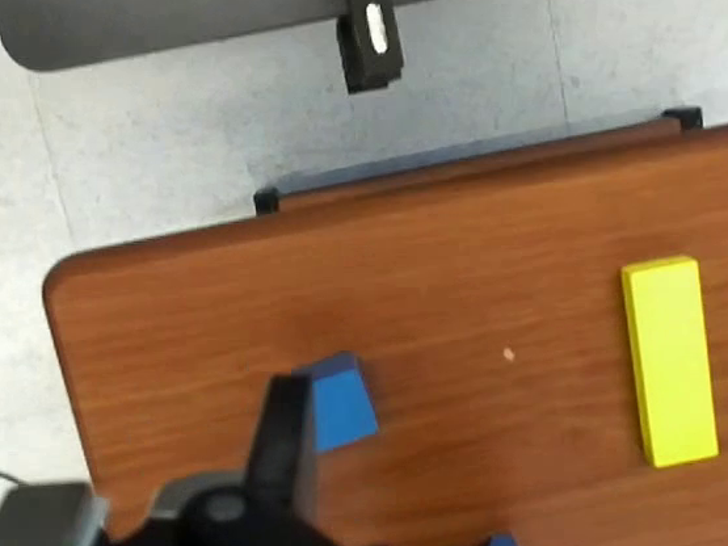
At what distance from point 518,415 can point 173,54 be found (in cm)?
82.9

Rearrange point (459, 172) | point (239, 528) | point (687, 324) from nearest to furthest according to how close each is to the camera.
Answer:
point (239, 528)
point (687, 324)
point (459, 172)

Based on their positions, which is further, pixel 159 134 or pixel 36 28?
pixel 159 134

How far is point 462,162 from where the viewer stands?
1.126m

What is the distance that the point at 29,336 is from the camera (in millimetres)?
1201

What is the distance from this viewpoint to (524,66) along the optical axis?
3.774 feet

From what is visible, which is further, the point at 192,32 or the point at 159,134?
the point at 159,134

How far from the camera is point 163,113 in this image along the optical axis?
1156 mm

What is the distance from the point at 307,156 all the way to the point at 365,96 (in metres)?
0.100

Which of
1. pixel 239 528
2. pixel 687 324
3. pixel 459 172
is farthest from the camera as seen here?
pixel 459 172

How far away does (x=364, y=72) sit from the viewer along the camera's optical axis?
16.20 inches

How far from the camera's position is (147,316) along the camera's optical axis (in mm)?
420

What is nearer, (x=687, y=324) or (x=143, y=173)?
(x=687, y=324)

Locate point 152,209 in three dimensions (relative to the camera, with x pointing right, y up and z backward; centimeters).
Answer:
(-25.3, 7.6, -117.8)

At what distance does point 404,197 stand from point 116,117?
810mm

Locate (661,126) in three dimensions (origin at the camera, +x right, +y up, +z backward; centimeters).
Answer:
(35.5, 17.4, -113.2)

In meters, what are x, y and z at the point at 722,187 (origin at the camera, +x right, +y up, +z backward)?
(0.158, 0.038, -0.418)

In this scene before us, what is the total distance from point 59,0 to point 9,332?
839 mm

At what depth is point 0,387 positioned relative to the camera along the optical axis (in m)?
1.210

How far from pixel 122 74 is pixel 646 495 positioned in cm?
88.2

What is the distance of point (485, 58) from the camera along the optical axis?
114.7cm

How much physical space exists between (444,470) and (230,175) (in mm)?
789

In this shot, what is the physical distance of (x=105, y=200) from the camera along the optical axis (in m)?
1.174
